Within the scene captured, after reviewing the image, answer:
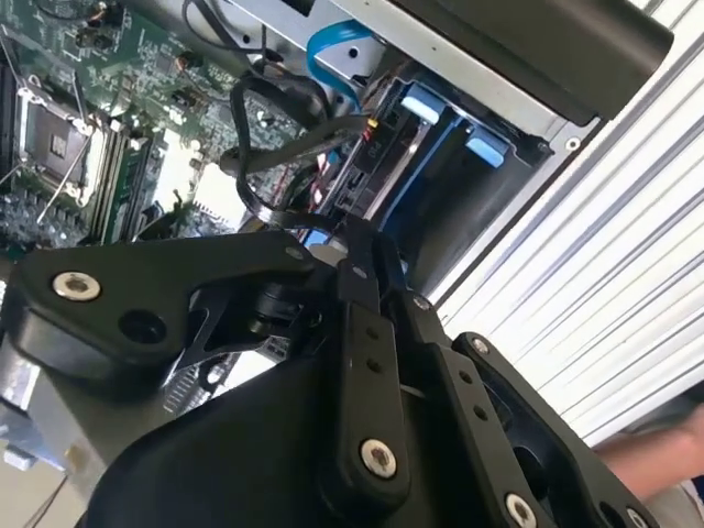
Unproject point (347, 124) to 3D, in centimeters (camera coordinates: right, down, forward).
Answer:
(-0.1, -5.6, 17.8)

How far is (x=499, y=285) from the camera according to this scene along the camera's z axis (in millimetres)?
390

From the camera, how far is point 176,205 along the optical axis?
15.43 inches

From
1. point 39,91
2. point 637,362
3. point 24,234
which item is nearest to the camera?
point 39,91

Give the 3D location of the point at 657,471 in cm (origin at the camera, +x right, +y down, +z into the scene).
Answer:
(37.9, 25.8, 53.1)

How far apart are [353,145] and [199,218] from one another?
0.240 m

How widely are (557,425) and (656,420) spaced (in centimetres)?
60.1

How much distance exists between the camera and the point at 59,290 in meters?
0.069

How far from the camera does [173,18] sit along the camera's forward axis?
32.2 cm

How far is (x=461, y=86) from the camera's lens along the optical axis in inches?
6.22

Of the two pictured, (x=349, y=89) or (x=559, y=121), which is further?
(x=349, y=89)

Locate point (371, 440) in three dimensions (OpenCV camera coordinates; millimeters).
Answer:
(3, 28, 67)

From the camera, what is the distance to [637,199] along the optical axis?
1.060 feet

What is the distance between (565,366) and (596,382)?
33 millimetres

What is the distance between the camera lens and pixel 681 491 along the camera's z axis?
1.904 feet

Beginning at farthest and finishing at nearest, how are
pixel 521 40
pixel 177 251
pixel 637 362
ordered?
pixel 637 362 > pixel 521 40 > pixel 177 251

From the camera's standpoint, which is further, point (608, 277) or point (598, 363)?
point (598, 363)

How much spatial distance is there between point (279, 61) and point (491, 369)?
0.280 m

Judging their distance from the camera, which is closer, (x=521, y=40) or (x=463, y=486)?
(x=463, y=486)

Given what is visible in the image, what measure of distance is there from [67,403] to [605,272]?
387 millimetres

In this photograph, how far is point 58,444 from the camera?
6.6 cm

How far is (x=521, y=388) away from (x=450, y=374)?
2.7 cm

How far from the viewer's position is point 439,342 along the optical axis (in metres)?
0.111
